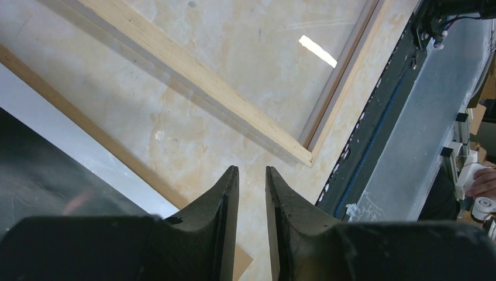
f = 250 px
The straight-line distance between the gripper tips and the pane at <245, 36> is 13.2 cm.
